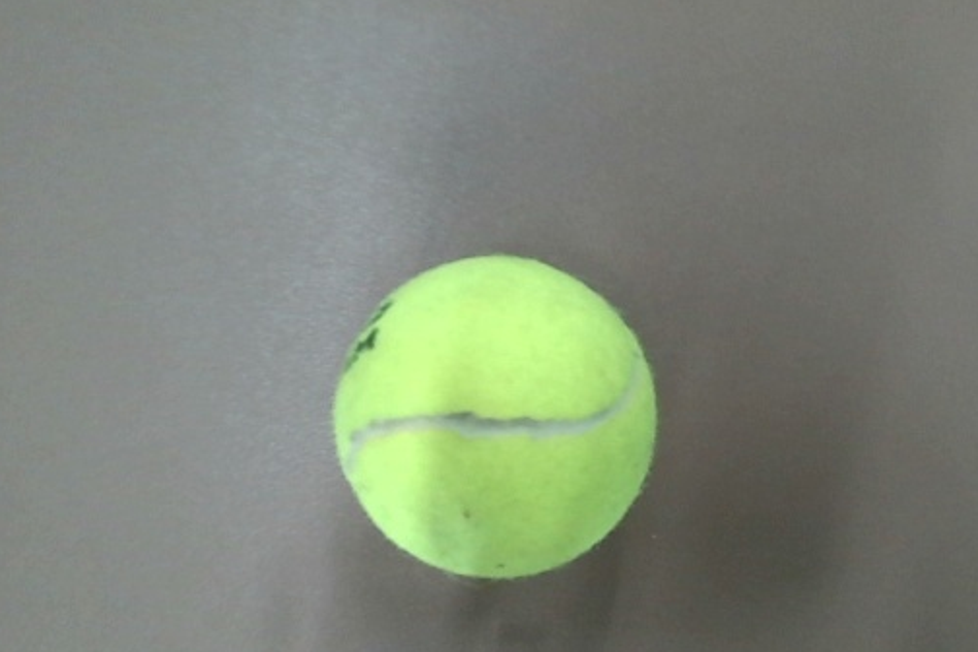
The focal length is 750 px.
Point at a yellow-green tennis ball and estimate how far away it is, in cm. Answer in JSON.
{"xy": [493, 412], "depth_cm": 12.7}
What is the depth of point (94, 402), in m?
0.18
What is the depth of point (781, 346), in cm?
18.7
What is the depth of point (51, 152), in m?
0.17
